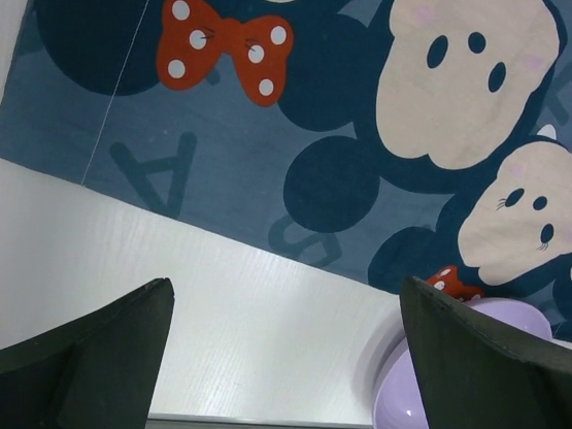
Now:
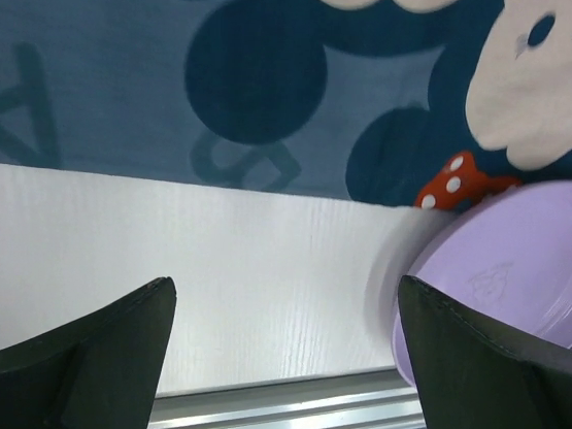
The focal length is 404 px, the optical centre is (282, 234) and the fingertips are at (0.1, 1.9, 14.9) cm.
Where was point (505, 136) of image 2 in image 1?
[481, 260]
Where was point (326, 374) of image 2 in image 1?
[310, 424]
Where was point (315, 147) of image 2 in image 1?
[355, 242]
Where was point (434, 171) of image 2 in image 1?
[429, 274]
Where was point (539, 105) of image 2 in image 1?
[506, 244]
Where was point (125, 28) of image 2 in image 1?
[259, 138]
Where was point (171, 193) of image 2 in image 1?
[248, 254]
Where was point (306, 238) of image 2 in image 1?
[329, 308]
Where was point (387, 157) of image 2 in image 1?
[400, 258]
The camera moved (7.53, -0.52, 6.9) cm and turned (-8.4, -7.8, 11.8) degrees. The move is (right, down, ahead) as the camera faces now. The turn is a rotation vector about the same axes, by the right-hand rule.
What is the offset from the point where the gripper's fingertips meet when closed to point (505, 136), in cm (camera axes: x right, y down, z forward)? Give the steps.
Same point in image 1: (481, 260)
Lens distortion: small
Without the rotation = (481, 260) rotated by (8.4, 7.8, -11.8) degrees = (552, 149)
Disparity in x = 552 - 505 = 47 px
Pixels from centre = 552 - 282 = 270 px
Depth = (focal length · move right - pixels from centre · move ahead) / disparity = (404 · 7.53 - 270 · 6.9) / 47 = (3042.12 - 1863) / 47 = 1179.12 / 47 = 25.1 cm
Right of the camera ≈ 14.0 cm
Down from the camera ≈ -6.2 cm
From the fingertips = (right, down, depth) - fingertips = (14.0, -6.2, 25.1) - (0.1, 1.9, 14.9) = (13.9, -8.1, 10.2) cm
Between the fingers? no
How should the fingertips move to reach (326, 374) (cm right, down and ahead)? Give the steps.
Same point in image 1: (310, 424)
Lens distortion: small
Without the rotation = (310, 424) rotated by (8.4, 7.8, -11.8) degrees = (394, 345)
Disparity in x = 394 - 326 = 68 px
Pixels from centre = 394 - 282 = 112 px
Depth = (focal length · move right - pixels from centre · move ahead) / disparity = (404 · 7.53 - 112 · 6.9) / 68 = (3042.12 - 772.8) / 68 = 2269.32 / 68 = 33.4 cm
Right of the camera = (x - centre x) · depth / focal length = (326 - 282) · 33.4 / 404 = 3.6 cm
Down from the camera = (y - centre y) · depth / focal length = (374 - 234) · 33.4 / 404 = 11.6 cm
From the fingertips = (right, down, depth) - fingertips = (3.6, 11.6, 33.4) - (0.1, 1.9, 14.9) = (3.5, 9.7, 18.5) cm
Between the fingers? no
